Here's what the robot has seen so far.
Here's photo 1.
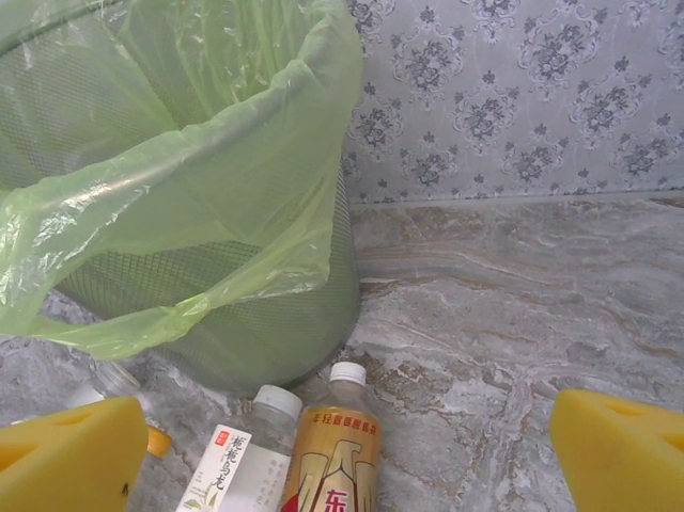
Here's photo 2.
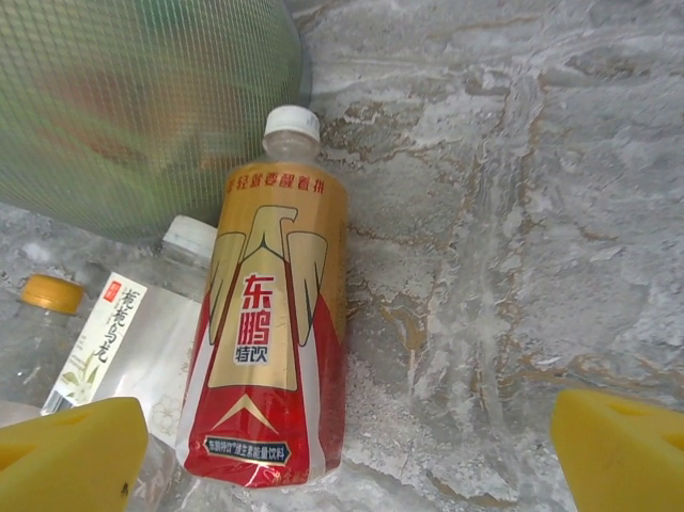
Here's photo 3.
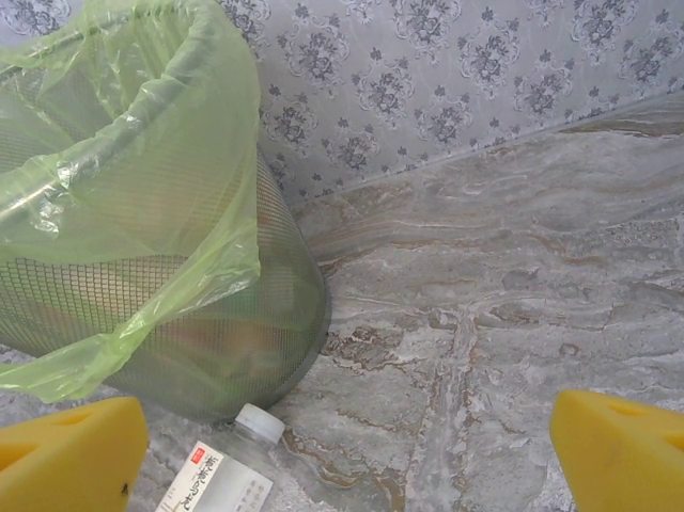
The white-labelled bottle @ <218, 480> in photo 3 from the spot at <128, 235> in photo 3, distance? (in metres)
0.218

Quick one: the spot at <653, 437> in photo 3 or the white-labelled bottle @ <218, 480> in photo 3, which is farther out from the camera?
white-labelled bottle @ <218, 480> in photo 3

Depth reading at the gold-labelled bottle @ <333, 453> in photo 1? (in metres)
0.290

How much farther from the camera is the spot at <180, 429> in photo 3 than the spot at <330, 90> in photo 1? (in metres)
0.197

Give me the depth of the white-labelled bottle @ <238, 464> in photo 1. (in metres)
0.312

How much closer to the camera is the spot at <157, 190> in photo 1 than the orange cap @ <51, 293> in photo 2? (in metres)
0.085

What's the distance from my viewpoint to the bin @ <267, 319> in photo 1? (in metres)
0.291

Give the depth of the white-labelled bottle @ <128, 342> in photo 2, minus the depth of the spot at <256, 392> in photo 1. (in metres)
-0.169

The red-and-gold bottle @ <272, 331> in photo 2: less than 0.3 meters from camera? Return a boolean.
true

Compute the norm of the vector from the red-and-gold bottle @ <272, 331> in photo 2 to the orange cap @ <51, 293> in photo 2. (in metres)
0.162

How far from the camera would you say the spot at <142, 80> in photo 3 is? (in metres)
0.355

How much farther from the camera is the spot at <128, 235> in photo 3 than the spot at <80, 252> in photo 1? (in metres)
0.053

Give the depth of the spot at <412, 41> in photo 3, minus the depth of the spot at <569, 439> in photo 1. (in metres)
0.341

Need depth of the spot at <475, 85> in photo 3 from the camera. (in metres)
0.470

